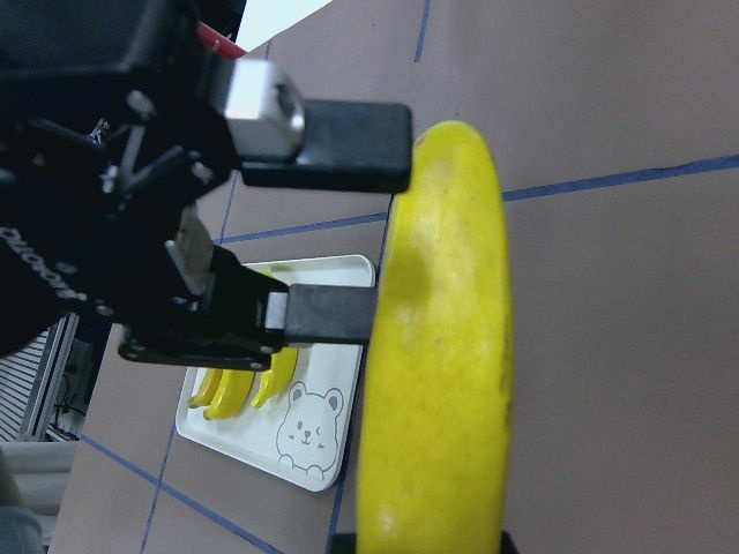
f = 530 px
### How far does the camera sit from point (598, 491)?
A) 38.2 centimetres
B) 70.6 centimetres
A) 38.2 centimetres

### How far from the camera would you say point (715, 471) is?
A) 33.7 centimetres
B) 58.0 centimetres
A) 33.7 centimetres

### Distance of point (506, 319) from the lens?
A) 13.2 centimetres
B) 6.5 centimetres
A) 13.2 centimetres

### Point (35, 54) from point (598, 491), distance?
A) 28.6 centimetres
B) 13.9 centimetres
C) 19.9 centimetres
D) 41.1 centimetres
D) 41.1 centimetres

